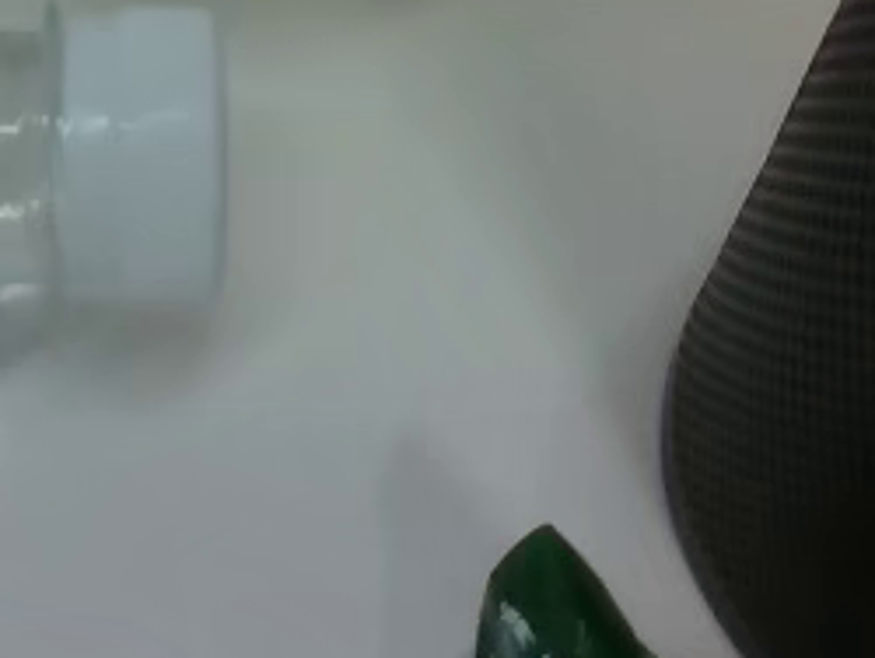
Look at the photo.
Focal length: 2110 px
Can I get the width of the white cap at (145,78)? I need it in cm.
1.7 cm.
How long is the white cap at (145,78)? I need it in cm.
3.2 cm.
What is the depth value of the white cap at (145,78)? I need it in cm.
22.3 cm.
